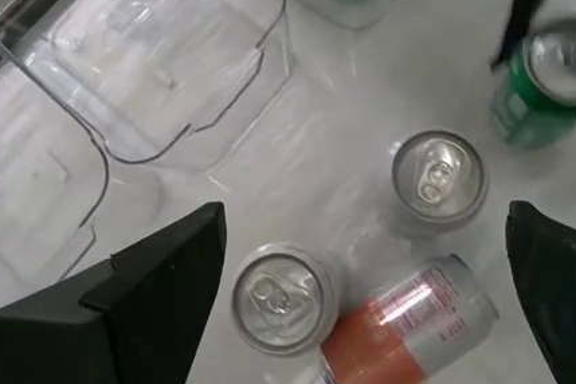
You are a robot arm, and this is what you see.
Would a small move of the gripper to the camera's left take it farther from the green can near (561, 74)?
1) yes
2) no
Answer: 1)
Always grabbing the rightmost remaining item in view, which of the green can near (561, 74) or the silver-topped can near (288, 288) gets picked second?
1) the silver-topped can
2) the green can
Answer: 1)
